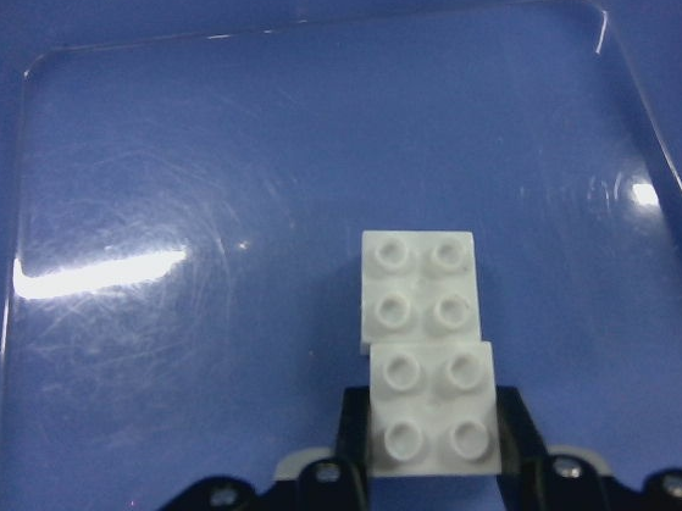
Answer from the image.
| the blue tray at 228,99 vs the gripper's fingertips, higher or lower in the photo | higher |
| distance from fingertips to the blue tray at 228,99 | 5.0 inches |
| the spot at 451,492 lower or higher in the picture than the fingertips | lower |
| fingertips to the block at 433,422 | 0.8 inches |
